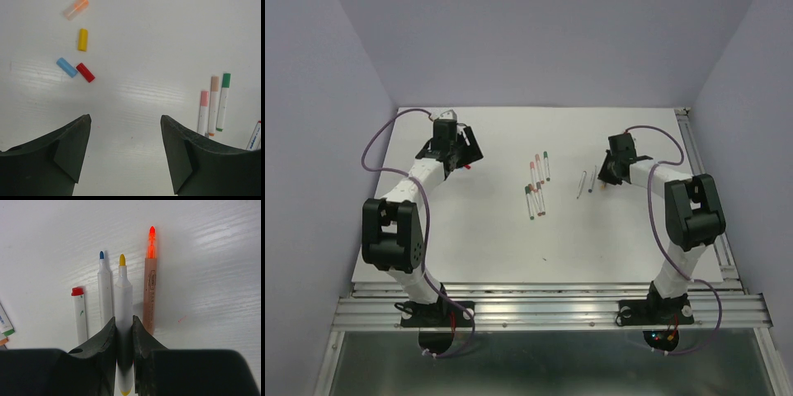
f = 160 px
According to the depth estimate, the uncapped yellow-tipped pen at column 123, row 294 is 11.0 centimetres from the camera.
